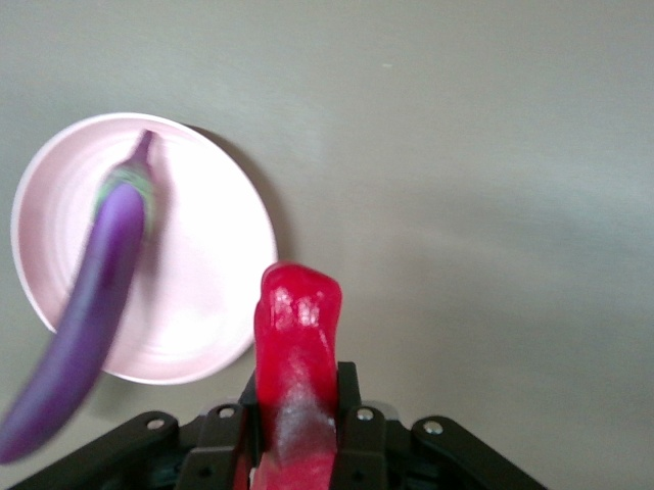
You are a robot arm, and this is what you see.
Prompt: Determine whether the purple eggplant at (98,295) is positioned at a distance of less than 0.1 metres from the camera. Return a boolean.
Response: false

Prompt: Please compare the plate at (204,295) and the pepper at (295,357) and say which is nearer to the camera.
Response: pepper

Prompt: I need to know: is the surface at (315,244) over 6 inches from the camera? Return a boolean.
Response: true

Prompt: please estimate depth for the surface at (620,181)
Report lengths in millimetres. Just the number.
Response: 254

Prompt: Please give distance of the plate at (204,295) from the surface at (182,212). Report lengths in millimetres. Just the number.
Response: 64

